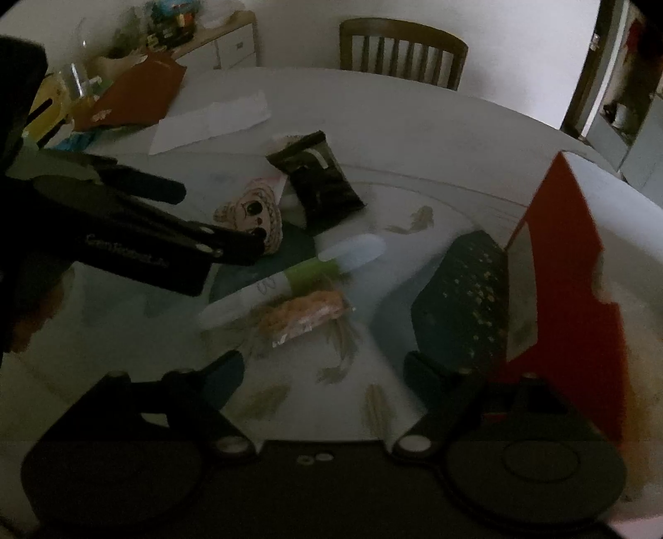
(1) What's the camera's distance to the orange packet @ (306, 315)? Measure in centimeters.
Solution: It's roughly 19.0 centimeters from the lens.
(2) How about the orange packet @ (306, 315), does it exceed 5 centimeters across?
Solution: No
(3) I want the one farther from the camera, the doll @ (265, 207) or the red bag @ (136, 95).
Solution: It would be the red bag.
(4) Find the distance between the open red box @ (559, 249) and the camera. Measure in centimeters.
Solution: I'd say 14.1 centimeters.
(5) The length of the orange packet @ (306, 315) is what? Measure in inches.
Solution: Best guess, 2.3 inches.
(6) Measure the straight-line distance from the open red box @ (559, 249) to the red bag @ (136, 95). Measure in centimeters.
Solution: ~59.0 centimeters
